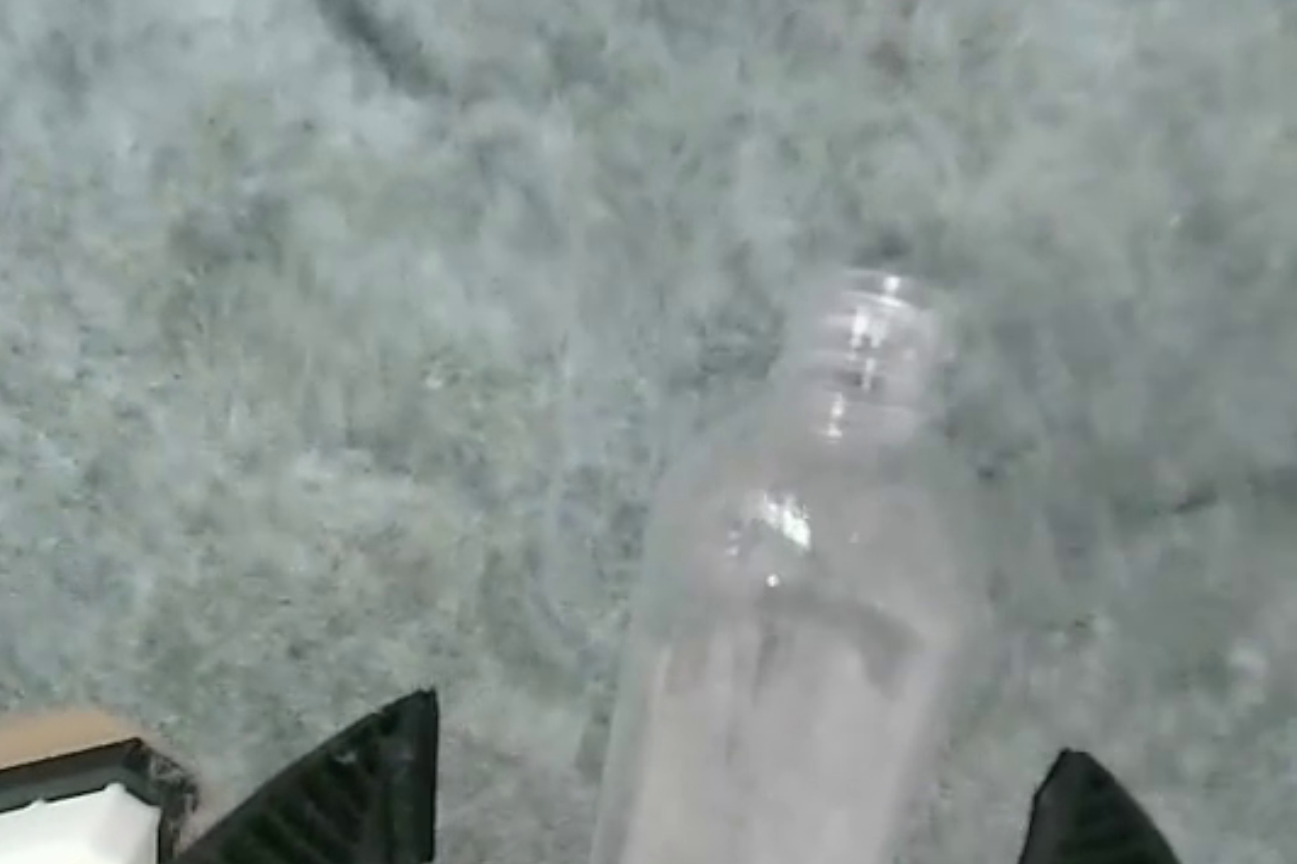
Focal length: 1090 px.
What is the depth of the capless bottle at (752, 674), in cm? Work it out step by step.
True span: about 5.1 cm
Edge pixels: (623, 650), (948, 712)
Span in the image = sqrt((948 - 623)^2 + (712 - 650)^2) = 331 px
Distance = focal length * true span / span in the image = 1090 * 5.1 / 331 = 16.8 cm
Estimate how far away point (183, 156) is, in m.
0.14
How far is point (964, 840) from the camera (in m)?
0.18
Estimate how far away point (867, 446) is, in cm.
15.1
